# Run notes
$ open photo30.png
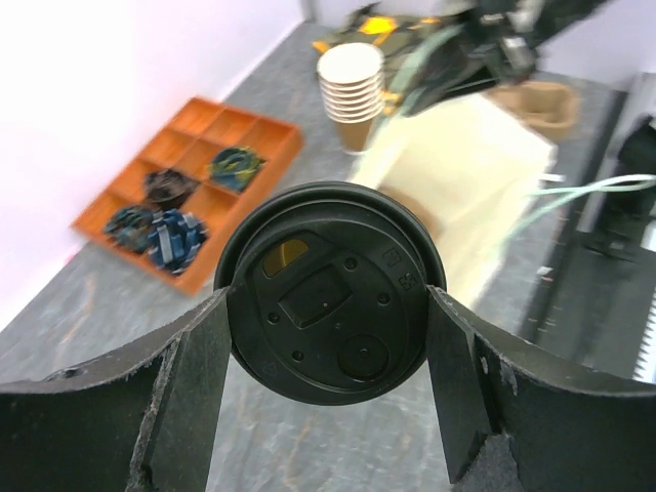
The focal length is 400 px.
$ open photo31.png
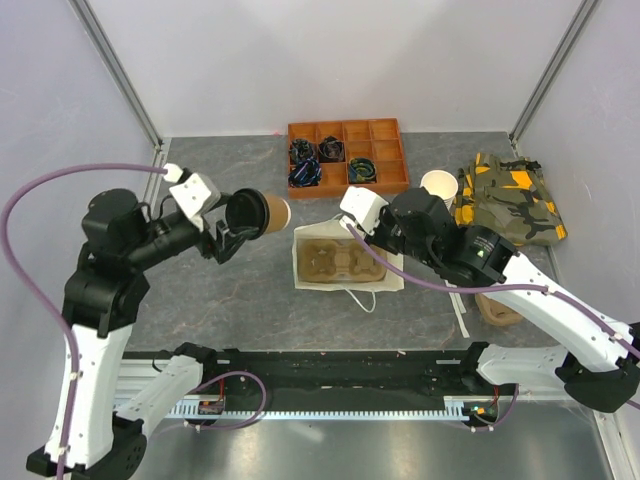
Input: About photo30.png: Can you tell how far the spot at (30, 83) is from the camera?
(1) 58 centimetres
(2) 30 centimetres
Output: 1
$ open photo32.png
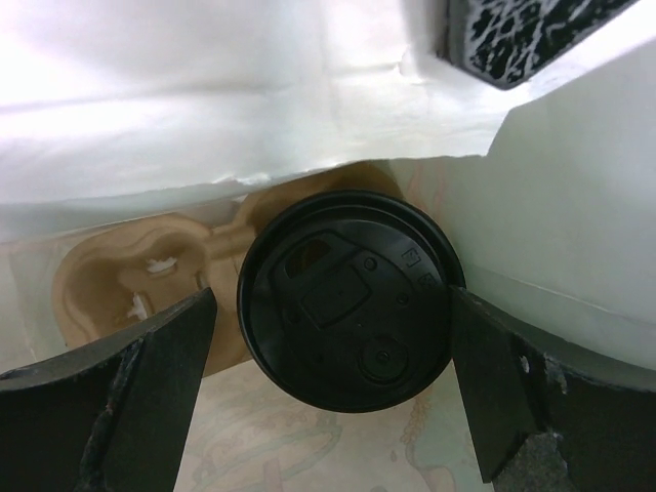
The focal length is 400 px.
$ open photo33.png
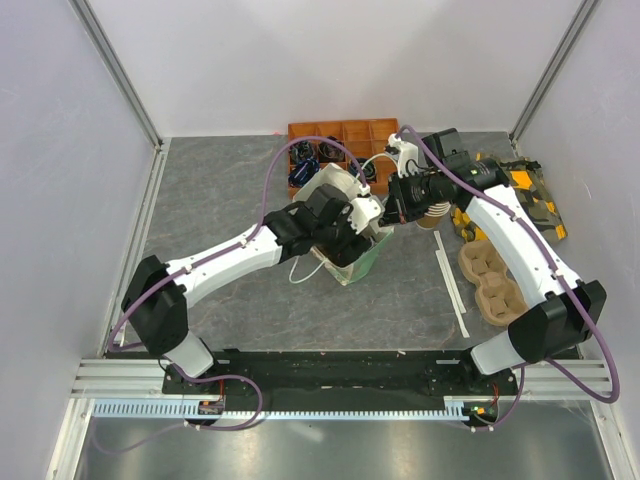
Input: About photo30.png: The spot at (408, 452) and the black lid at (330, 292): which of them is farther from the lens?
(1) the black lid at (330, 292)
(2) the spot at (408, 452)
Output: 2
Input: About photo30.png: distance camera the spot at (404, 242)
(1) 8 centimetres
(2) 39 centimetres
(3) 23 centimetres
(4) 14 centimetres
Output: 4
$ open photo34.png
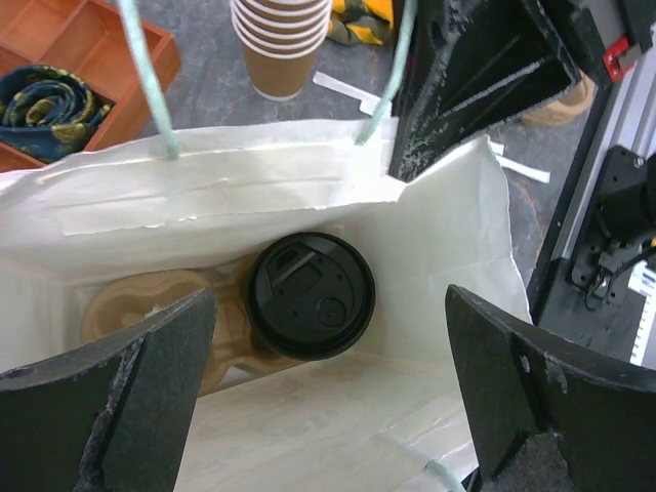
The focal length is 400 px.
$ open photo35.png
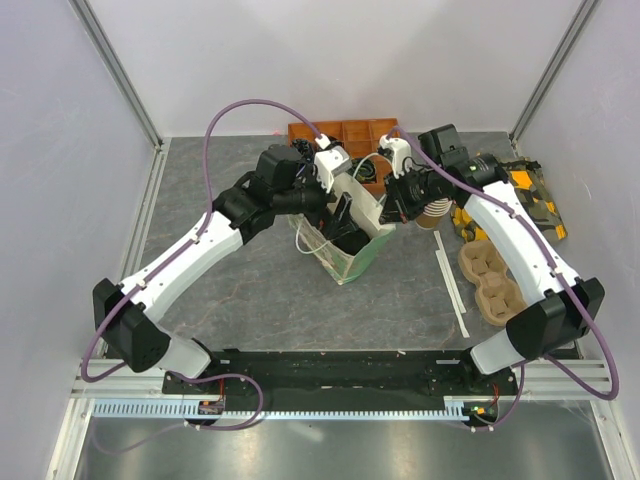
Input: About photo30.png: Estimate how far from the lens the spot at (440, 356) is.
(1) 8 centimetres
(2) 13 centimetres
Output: 2
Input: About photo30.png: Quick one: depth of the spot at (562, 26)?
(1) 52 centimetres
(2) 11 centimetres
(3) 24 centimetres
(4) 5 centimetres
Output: 3
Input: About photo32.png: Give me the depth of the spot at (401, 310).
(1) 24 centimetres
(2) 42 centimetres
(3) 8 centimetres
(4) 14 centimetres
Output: 4
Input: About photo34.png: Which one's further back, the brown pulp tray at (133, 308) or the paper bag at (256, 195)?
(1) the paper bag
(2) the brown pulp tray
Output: 2
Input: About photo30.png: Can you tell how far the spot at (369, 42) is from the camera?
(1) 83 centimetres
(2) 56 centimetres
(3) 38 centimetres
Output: 1
